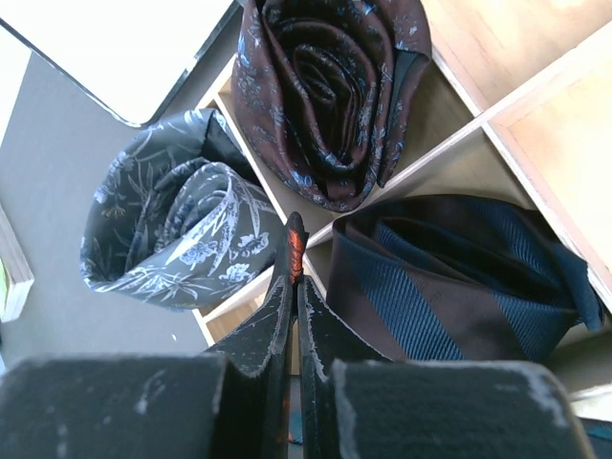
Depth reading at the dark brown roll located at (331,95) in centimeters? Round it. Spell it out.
nineteen centimetres
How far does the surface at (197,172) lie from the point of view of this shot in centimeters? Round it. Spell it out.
twenty-four centimetres
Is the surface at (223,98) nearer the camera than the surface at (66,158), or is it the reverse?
the surface at (223,98)
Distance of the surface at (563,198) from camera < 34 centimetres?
yes
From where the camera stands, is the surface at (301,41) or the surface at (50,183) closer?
the surface at (301,41)
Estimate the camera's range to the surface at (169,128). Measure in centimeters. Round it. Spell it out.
twenty-three centimetres
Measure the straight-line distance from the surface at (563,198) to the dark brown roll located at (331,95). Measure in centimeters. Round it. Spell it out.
twelve centimetres
